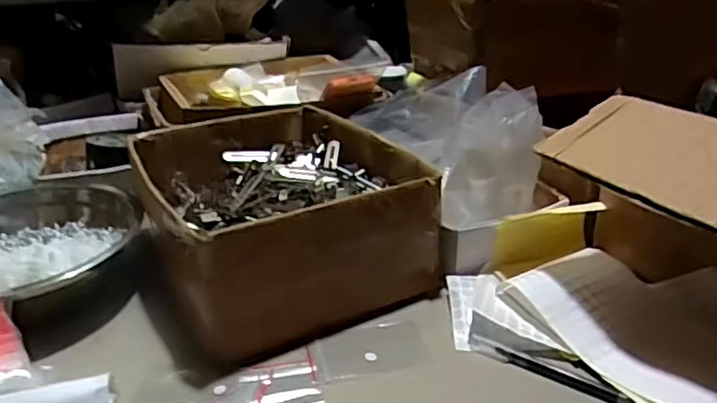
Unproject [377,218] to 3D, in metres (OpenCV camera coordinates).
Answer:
(0.018, 0.016, 0.583)

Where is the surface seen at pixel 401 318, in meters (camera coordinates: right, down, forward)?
(0.041, 0.111, 0.593)

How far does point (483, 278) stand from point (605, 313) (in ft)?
0.383

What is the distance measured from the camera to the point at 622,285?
0.585 m

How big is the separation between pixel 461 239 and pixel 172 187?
0.363 m

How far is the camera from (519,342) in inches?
21.85

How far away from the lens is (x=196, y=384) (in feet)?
1.707

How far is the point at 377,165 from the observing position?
2.327 feet

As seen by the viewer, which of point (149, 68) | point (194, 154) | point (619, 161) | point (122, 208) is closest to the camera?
point (619, 161)

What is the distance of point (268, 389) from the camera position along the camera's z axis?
516mm

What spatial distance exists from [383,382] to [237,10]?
2.417 ft

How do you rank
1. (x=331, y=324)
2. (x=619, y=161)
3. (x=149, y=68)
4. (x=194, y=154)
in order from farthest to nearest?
1. (x=149, y=68)
2. (x=194, y=154)
3. (x=331, y=324)
4. (x=619, y=161)

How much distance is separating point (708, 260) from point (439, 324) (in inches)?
9.89

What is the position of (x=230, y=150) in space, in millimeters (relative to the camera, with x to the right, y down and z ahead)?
(-161, -64, 791)

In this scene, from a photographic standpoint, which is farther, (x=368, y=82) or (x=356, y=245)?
(x=368, y=82)

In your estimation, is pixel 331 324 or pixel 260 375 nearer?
pixel 260 375

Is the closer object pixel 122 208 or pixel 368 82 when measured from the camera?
pixel 122 208

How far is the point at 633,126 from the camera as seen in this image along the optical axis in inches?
21.95

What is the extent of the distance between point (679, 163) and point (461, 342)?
9.35 inches

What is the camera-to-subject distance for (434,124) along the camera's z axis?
748 mm

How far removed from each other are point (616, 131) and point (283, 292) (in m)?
0.329

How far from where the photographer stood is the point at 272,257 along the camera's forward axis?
1.745 ft

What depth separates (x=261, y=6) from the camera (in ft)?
3.471
